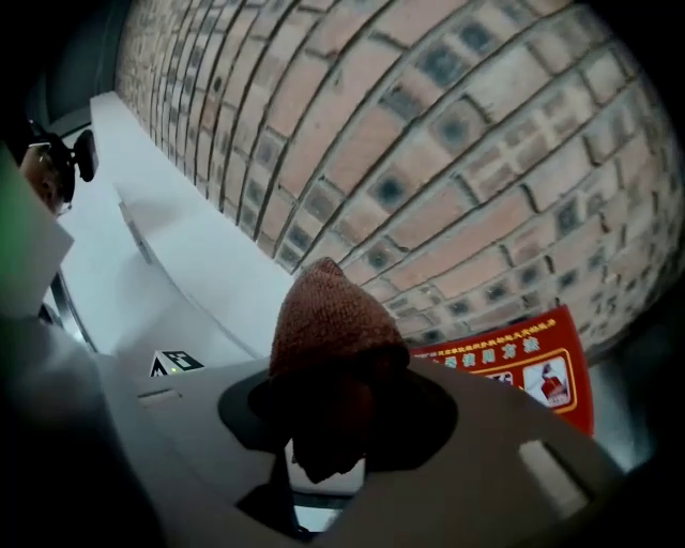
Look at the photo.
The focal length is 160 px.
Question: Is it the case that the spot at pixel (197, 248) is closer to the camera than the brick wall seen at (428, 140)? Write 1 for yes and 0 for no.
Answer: 0

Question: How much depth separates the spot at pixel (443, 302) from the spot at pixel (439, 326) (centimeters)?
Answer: The gap is 4.3cm.

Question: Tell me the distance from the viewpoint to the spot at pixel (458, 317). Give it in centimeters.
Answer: Around 27.5cm.

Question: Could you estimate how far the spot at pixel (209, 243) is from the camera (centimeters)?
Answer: Looks like 31.0cm.

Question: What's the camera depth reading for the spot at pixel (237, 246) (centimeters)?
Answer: I'd say 33.9cm.

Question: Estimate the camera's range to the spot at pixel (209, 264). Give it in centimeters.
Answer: About 30.2cm from the camera.

